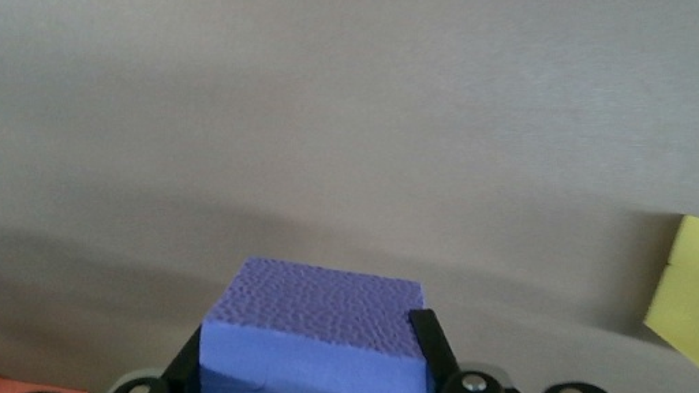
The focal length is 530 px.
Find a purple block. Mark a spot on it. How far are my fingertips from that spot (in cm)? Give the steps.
Where the fingertips would meet: pixel (320, 333), depth ≈ 16.4 cm
Purple block: pixel (314, 363), depth ≈ 12.8 cm
Forward = object depth - fingertip depth = 12.8 - 16.4 = -3.6 cm
Right of the fingertips ≈ 0.1 cm
Down from the fingertips ≈ -0.6 cm
Total distance = √(forward² + right² + down²) = √((-3.6)² + 0.1² + (-0.6)²) = 3.7 cm
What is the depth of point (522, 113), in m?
0.263
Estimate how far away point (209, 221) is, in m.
0.262
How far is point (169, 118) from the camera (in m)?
0.258
